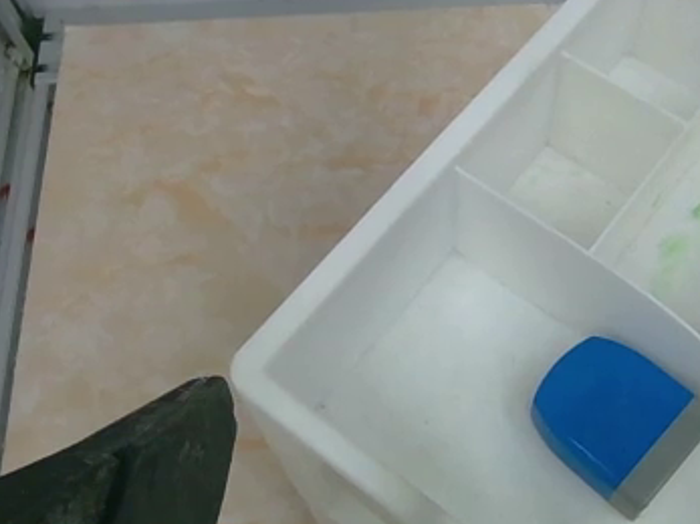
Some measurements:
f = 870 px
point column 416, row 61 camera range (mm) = 637
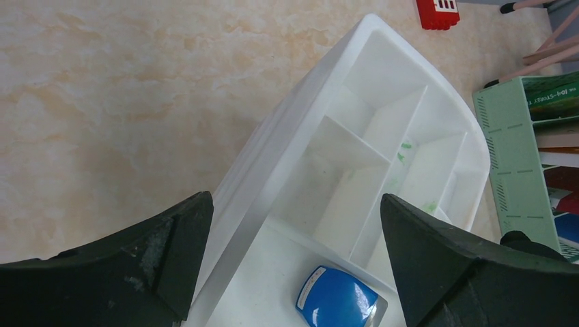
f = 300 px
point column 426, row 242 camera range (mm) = 96
